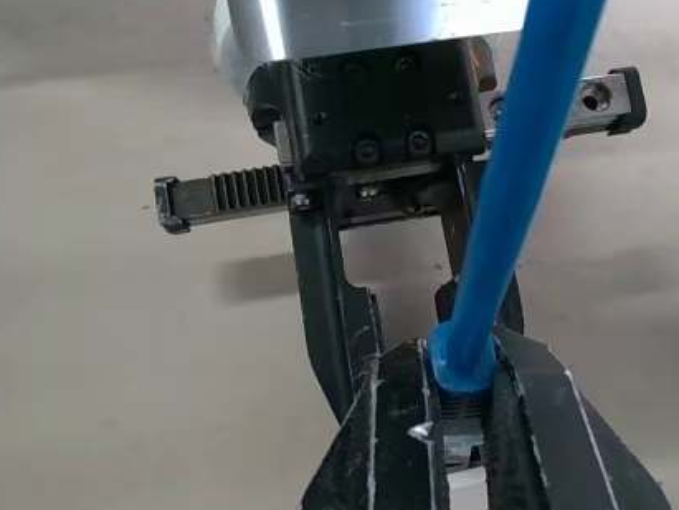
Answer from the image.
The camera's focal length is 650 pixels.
Which is the more faraway one, point (630, 175) or point (156, 484)?
A) point (156, 484) B) point (630, 175)
-> B) point (630, 175)
Which of point (349, 129) and point (643, 170) is the camera farther from?
A) point (643, 170) B) point (349, 129)
-> A) point (643, 170)
Work out how far point (349, 129) is from point (156, 484).
A) 9.0 centimetres B) 6.4 centimetres
-> A) 9.0 centimetres
Range to point (336, 164)?
A) 12.3 centimetres B) 24.8 centimetres C) 50.2 centimetres
-> A) 12.3 centimetres
